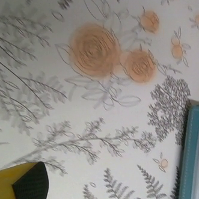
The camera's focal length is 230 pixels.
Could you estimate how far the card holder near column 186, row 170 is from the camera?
~20.7cm.
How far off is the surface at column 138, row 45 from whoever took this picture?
~19.1cm.
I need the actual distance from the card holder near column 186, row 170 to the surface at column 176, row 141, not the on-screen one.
~2.7cm.
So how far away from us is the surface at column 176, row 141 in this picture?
~21.2cm.
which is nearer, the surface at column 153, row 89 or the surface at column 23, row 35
The surface at column 23, row 35.
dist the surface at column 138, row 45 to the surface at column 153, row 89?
~4.0cm.
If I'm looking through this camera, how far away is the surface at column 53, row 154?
~17.1cm.
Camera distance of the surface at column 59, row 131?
~17.1cm.
